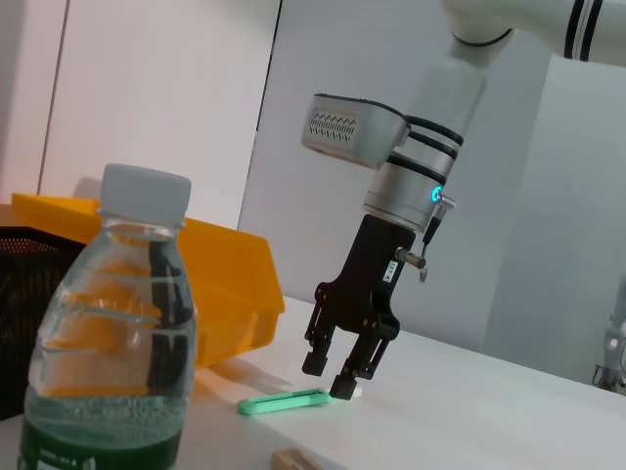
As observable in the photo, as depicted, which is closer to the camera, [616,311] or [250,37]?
[250,37]

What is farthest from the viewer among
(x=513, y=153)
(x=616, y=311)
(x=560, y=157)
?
(x=560, y=157)

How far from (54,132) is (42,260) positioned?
9.50 inches

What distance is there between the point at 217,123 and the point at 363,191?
0.754 ft

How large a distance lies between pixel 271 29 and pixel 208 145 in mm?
215

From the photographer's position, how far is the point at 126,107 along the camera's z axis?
2.135 ft

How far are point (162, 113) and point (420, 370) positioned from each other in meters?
0.421

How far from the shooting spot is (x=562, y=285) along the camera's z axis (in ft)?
7.878

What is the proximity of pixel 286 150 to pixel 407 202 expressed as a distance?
461 millimetres

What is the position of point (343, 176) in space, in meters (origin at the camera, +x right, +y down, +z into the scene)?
(0.056, -0.090, 0.878)

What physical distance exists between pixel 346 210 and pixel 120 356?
0.687 meters

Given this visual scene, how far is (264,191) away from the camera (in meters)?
0.916

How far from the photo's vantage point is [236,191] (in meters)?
0.900

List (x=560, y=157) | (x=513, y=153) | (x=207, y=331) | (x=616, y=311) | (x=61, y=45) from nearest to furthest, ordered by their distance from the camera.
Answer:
1. (x=207, y=331)
2. (x=61, y=45)
3. (x=513, y=153)
4. (x=616, y=311)
5. (x=560, y=157)

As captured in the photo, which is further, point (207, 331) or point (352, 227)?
point (352, 227)

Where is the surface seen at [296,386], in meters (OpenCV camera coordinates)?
(-0.008, 0.135, 0.539)

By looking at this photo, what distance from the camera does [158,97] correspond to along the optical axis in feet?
2.281

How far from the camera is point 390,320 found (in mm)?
471

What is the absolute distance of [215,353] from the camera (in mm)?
470

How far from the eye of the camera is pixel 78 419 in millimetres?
208

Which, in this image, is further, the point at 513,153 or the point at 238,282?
the point at 513,153

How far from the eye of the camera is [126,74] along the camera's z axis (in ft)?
2.102

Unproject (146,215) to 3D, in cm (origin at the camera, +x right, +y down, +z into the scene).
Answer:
(-5.8, -0.8, 21.5)
